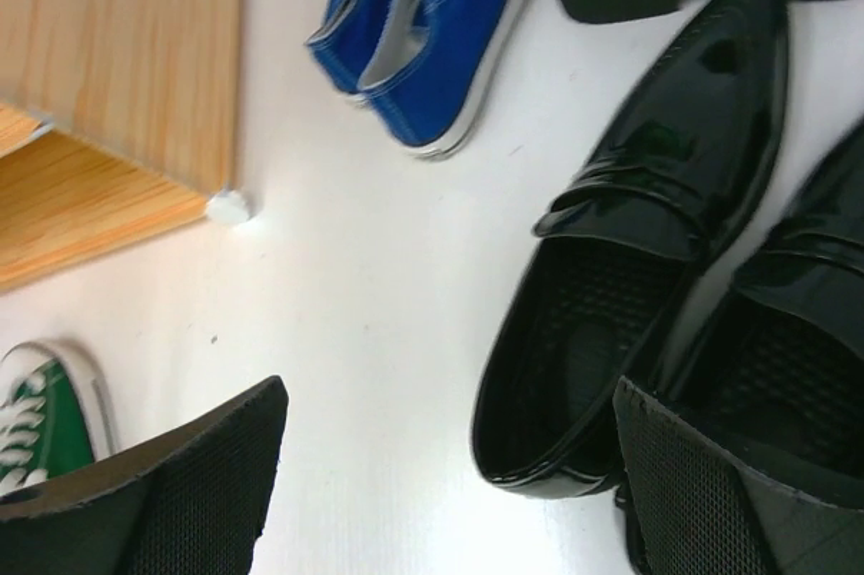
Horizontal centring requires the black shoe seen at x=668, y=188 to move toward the left.
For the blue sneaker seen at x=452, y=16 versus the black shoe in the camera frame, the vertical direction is up.
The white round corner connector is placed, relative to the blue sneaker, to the left in this shot.
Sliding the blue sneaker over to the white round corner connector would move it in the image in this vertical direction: down.
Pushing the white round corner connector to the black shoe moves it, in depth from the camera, closer
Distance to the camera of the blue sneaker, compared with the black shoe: farther.
